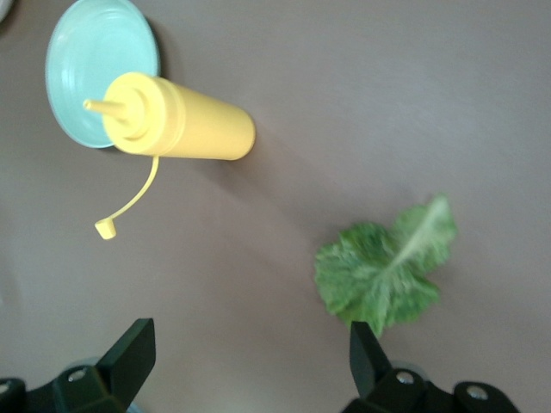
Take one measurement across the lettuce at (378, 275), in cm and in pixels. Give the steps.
Real size ≈ 14.1 cm
Edge pixels: (321, 296), (448, 251)
Apparent size = √((448 − 321)² + (296 − 251)²) = 135 px
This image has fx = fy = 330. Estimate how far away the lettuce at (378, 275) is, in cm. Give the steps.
Distance = focal length × real size ÷ apparent size = 330 × 14.1 ÷ 135 = 34.5 cm
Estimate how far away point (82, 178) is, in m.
0.510
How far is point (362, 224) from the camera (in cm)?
36.0
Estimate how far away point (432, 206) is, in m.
0.306
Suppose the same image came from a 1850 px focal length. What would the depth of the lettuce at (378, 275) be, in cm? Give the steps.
Distance = focal length × real size ÷ apparent size = 1850 × 14.1 ÷ 135 = 193.2 cm
